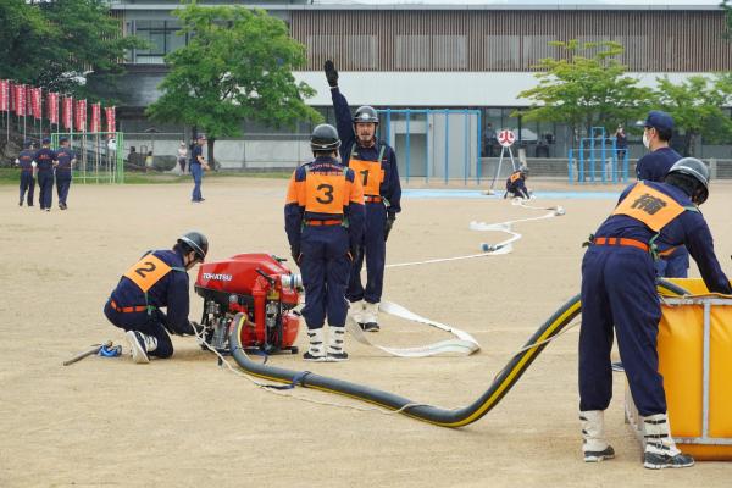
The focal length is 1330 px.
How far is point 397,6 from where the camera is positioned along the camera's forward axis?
7612 cm

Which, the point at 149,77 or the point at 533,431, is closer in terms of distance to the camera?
the point at 533,431

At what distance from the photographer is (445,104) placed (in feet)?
248

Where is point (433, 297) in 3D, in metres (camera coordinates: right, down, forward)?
(0.82, 0.64, 16.09)

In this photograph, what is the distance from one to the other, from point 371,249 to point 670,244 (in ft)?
19.4

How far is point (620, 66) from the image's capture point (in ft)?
216

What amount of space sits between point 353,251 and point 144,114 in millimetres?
62468

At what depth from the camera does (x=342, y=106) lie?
1309 centimetres

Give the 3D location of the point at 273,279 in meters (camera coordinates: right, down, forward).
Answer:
(-0.77, 0.30, 11.16)

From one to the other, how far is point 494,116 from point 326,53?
34.1ft

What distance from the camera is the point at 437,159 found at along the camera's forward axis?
217ft

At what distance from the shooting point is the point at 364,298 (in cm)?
1348

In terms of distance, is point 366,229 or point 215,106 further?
point 215,106

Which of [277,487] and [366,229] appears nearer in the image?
[277,487]

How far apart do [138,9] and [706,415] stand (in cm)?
7387

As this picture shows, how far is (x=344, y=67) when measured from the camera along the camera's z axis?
76.2 meters

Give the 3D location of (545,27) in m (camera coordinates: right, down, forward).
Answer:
(10.34, -12.44, 76.38)

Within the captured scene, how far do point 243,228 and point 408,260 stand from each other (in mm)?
7244

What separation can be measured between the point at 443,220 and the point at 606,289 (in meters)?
24.1

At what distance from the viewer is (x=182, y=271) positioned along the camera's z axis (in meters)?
11.0

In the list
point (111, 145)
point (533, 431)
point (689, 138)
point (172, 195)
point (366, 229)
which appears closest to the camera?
point (533, 431)

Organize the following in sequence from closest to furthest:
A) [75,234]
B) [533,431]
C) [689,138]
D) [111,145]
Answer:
[533,431] → [75,234] → [111,145] → [689,138]

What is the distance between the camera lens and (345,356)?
11.4 meters
